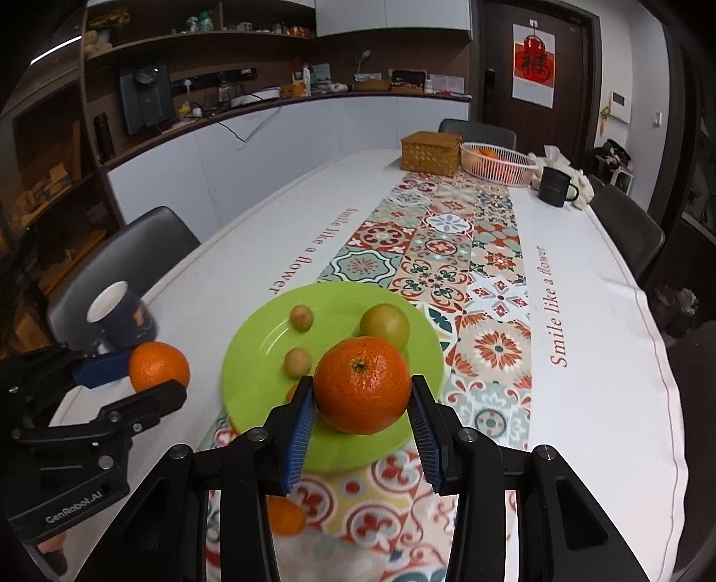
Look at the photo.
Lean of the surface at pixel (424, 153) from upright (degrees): 0 degrees
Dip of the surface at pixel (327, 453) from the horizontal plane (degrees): 14 degrees
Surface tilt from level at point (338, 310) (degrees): 20 degrees
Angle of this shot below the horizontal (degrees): 41 degrees
